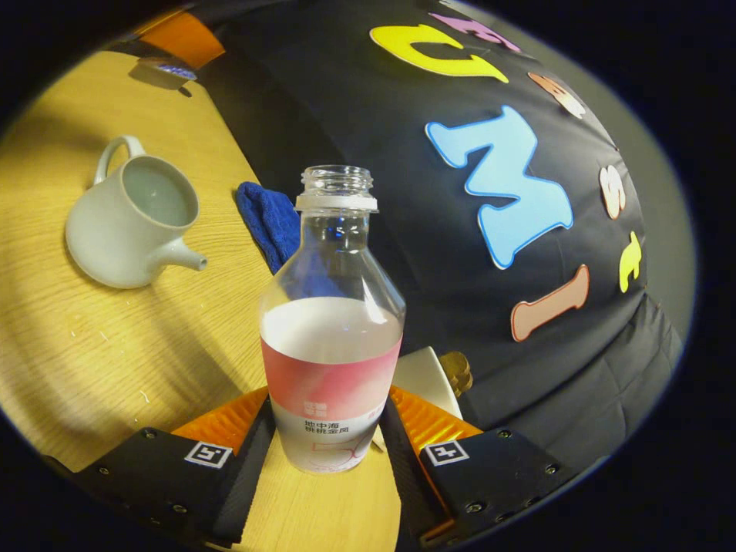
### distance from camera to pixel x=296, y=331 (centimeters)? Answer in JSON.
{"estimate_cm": 7.0}

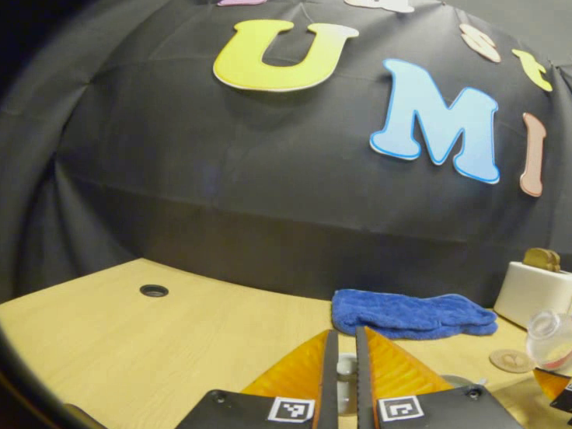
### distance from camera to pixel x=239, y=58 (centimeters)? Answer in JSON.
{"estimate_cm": 50.3}

